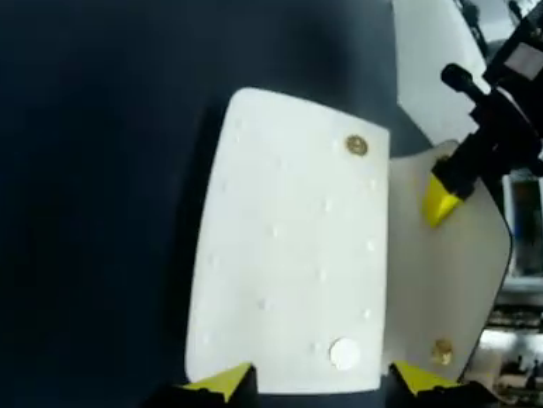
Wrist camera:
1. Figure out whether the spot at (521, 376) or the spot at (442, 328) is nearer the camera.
the spot at (442, 328)
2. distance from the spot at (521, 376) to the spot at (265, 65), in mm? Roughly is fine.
3932 millimetres
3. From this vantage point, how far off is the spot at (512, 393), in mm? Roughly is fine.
2080 millimetres
